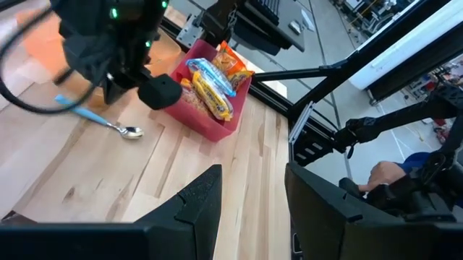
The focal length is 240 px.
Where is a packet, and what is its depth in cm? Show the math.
Position in the image: (227, 61)
Edge pixels: (217, 53), (244, 81)
Size in pixels = √((244 − 217)² + (81 − 53)²) = 39 px
Actual size ≈ 9.9 cm
Distance from the camera = focal length × actual size ÷ size in pixels = 240 × 9.9 ÷ 39 = 60.9 cm
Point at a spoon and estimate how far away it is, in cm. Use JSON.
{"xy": [131, 133], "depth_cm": 45.0}
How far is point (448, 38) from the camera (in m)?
3.603
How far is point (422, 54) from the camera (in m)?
3.884
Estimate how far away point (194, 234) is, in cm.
6.1
